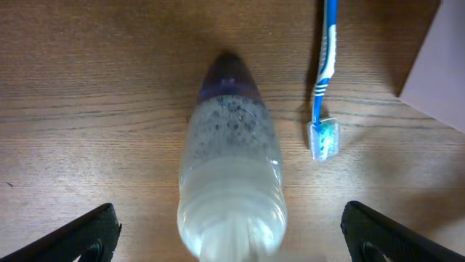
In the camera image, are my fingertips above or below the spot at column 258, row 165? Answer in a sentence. The fingertips appear below the spot at column 258, row 165 in the camera image.
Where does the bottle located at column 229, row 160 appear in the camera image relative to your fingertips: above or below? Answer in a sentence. In the camera image, the bottle located at column 229, row 160 is above the fingertips.
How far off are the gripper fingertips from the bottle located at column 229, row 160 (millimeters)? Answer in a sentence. From the end effector fingertips to the bottle located at column 229, row 160 it is 25 millimeters.
